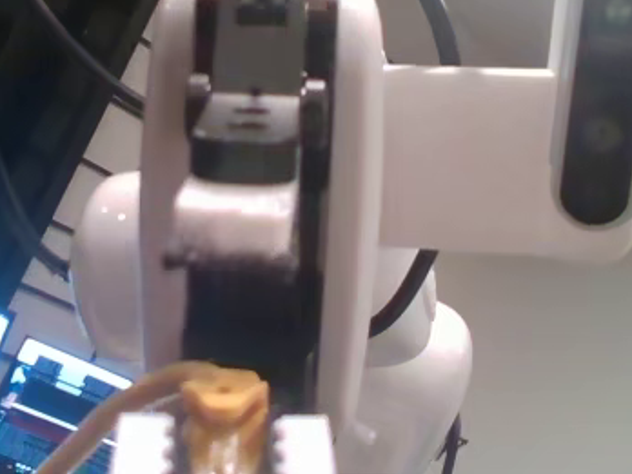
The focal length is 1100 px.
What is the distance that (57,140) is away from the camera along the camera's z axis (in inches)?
118.99

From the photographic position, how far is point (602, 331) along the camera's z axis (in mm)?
3203

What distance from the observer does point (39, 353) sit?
8.699ft

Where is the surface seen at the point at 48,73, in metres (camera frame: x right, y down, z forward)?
(-0.739, -0.451, 3.007)

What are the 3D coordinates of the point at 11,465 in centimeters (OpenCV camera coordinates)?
(-71.6, 53.8, 259.9)

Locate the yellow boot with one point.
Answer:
(215, 395)

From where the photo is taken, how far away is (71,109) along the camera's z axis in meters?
3.04

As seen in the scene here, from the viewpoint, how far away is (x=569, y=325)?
327.4 cm

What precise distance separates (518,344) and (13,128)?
5.231ft

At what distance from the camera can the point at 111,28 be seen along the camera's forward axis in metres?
3.05

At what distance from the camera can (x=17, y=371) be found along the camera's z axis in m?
2.61

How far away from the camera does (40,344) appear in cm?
266.0
